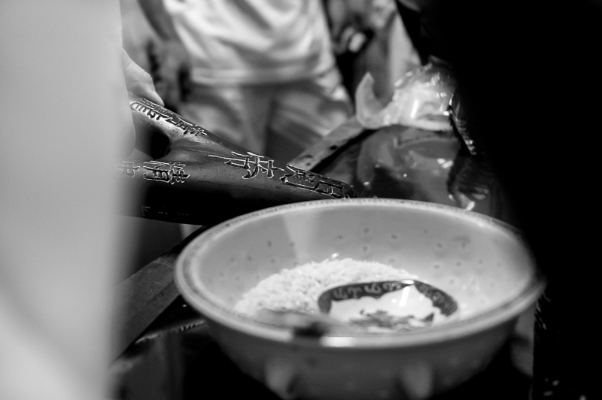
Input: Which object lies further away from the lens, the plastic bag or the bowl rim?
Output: the plastic bag
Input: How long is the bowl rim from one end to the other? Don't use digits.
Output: twenty-three centimetres
